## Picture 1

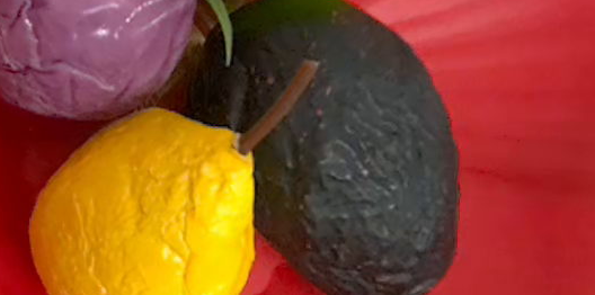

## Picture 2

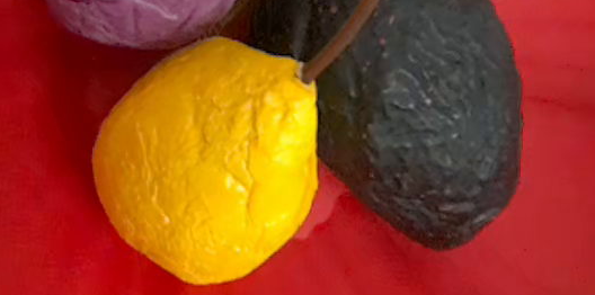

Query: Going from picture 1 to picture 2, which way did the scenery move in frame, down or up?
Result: Up.
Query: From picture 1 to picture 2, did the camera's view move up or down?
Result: Down.
